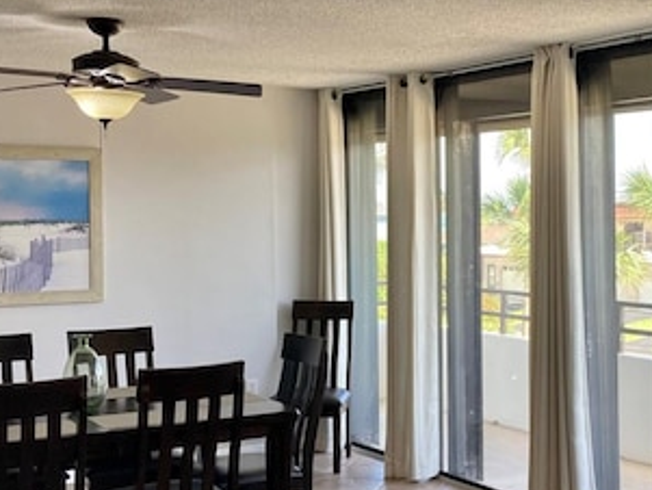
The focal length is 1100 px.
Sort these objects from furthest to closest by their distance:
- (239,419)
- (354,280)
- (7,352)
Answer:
(354,280), (7,352), (239,419)

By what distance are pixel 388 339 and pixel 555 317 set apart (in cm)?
164

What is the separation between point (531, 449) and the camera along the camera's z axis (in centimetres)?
552

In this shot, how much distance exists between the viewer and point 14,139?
21.3 feet

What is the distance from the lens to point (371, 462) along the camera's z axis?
7.09 m

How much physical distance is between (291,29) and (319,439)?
10.8ft

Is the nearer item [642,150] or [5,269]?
[642,150]

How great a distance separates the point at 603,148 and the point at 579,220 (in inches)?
14.3

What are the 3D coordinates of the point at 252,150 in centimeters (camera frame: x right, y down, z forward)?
(-47, -61, 729)

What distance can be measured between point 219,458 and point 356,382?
178 centimetres

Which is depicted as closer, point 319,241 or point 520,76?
point 520,76

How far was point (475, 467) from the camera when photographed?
638cm

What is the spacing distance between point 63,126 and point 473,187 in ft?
7.88

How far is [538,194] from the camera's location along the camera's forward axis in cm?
542

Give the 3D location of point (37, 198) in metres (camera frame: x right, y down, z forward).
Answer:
(-1.63, -0.26, 6.56)

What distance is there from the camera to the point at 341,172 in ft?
24.2

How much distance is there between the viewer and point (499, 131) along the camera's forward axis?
6.08 metres

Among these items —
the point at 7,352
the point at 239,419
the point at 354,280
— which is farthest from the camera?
the point at 354,280

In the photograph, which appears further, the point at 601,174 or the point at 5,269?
the point at 5,269

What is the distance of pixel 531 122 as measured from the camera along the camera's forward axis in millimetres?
5570

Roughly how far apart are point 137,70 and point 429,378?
108 inches

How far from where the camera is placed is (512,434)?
6483mm

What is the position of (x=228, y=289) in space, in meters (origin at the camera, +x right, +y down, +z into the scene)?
(-0.62, 0.29, 7.22)
